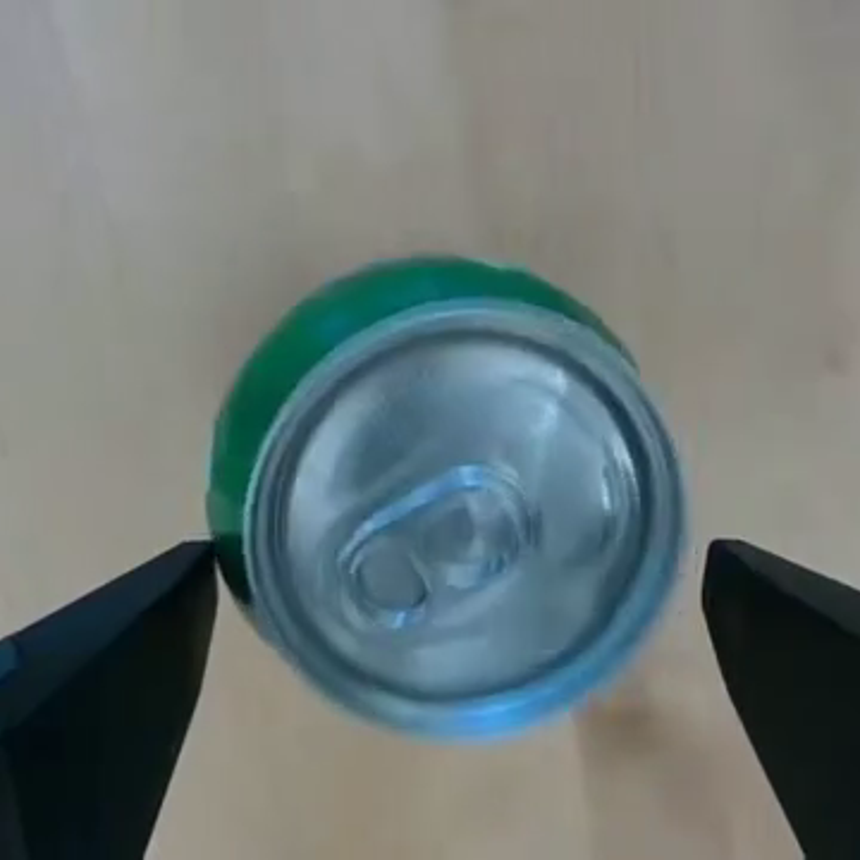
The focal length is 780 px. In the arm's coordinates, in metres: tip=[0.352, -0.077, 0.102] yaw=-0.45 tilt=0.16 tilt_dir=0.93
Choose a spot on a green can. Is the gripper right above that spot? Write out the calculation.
Green can: at (445, 488)
Spot straight below the gripper: (451, 572)
Error right in the picture ≈ -0.001 m
Error up in the picture ≈ 0.014 m
Picture right, in the arm's axes = (cos(yaw), sin(yaw)) = (cos(-0.45), sin(-0.45)) = (0.900, -0.435)
Picture up, in the arm's axes = (-sin(yaw), cos(yaw)) = (0.435, 0.900)
Move = error right · picture right + error up · picture up = -0.001 · (0.900, -0.435) + 0.014 · (0.435, 0.900) = (0.005, 0.013) m
Goal = tip + move = (0.352, -0.077) + (0.005, 0.013) = (0.357, -0.064) m
Distance to move = √(0.005² + 0.013²) = 0.014 m
Lined up (within 0.02 m)? 0.014 < 0.02, so yes
